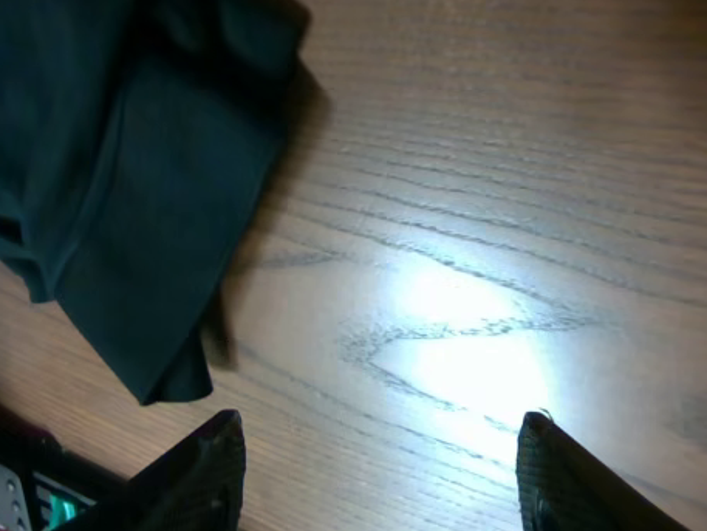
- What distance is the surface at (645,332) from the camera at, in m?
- 0.175 m.
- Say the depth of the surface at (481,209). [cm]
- 18.8 cm.
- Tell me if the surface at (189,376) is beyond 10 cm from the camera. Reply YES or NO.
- YES.
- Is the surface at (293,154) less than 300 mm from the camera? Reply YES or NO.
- YES.
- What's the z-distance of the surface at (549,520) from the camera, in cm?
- 7.9 cm.
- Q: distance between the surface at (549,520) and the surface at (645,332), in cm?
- 12.3 cm.
